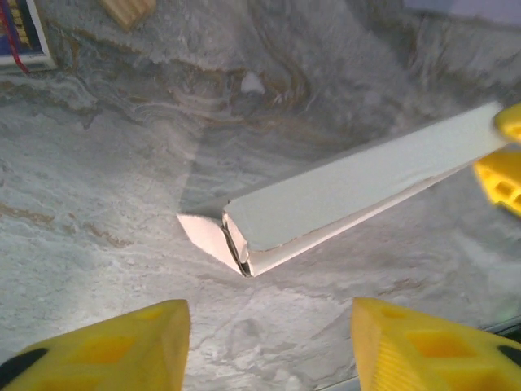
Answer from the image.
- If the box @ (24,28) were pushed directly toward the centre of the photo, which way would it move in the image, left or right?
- Right.
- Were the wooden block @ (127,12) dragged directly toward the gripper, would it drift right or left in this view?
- Right.
